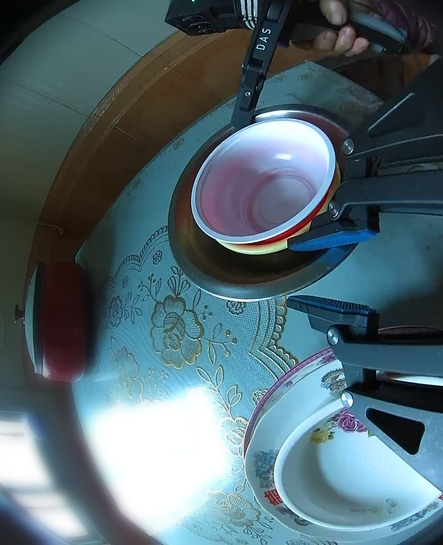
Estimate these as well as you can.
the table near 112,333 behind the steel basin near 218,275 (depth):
16.8 centimeters
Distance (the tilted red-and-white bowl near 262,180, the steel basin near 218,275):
9.8 centimeters
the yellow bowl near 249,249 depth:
13.3 centimeters
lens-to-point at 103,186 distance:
96.9 centimeters
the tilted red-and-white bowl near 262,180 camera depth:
17.7 centimeters
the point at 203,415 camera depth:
18.9 centimeters
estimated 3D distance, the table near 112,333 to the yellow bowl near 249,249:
31.9 centimeters
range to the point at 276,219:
17.2 centimeters
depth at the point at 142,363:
25.6 centimeters
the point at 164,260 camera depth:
26.6 centimeters
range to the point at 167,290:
25.2 centimeters
